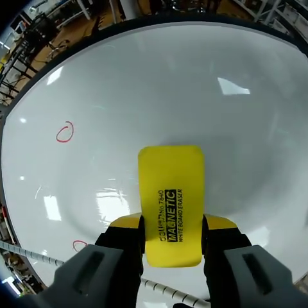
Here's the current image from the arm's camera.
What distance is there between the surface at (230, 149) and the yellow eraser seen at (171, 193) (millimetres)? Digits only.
73
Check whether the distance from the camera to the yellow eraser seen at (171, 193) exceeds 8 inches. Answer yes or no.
no
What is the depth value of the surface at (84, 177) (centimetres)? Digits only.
13.9
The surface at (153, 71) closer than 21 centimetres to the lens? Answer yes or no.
yes
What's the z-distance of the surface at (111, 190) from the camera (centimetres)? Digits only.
13.2
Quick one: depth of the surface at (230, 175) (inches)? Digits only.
4.5
